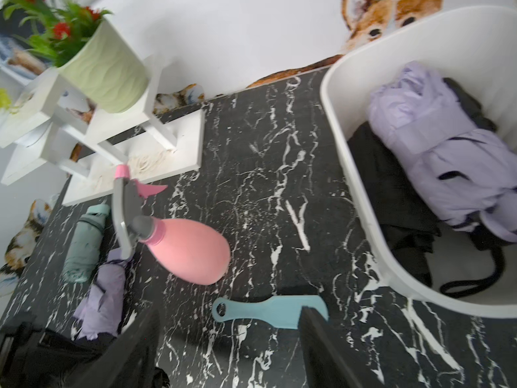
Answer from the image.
> To center the white storage box located at (490, 46) on the gripper's axis, what sideways and vertical motion is required?
Shift it 24.7 centimeters right and 11.0 centimeters up.
> If we only count the gripper's forward direction, how far is the pink spray bottle located at (189, 248) from the fingertips?
Roughly 16.5 centimeters.
> Forward gap along the tool axis between gripper tips and the white storage box located at (490, 46)?
18.7 centimeters or so.
> The pink spray bottle located at (189, 248), relative to the gripper: left side or right side?
Left for the pink spray bottle located at (189, 248).
